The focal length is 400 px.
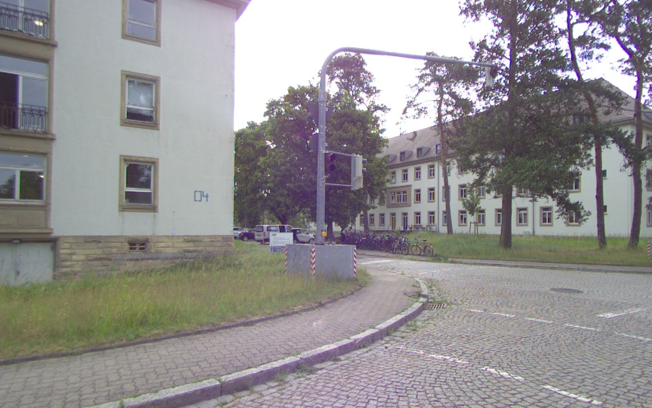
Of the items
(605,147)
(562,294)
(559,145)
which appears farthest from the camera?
(605,147)

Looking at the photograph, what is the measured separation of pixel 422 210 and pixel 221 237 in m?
48.9

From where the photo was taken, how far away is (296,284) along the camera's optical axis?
8336 mm

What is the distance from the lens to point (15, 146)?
48.5 ft

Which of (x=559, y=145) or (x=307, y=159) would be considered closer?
(x=559, y=145)

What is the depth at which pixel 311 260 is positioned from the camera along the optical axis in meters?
10.0

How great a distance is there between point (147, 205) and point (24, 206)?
4301 mm

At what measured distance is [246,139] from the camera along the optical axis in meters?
54.6

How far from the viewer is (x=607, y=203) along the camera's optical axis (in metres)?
41.5

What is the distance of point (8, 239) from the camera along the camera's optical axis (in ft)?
48.8

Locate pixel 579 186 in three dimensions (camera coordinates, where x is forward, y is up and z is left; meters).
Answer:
(43.85, 1.75, -27.18)

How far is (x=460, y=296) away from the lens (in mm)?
9605

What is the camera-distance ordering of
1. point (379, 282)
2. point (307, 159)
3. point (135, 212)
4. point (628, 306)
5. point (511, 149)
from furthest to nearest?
point (307, 159)
point (511, 149)
point (135, 212)
point (379, 282)
point (628, 306)

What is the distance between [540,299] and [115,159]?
52.2 feet

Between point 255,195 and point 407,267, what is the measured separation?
40.1 meters

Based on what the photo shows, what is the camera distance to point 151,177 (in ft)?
57.0

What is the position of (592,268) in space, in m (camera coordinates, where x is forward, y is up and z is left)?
(15.64, -2.39, -10.26)

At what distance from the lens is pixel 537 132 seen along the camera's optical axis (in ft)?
71.4

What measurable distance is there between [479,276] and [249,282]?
303 inches

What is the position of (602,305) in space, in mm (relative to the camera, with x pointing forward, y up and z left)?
(7934, -1910, -5420)

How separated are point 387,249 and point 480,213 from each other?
33.8 m

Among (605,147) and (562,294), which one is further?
(605,147)
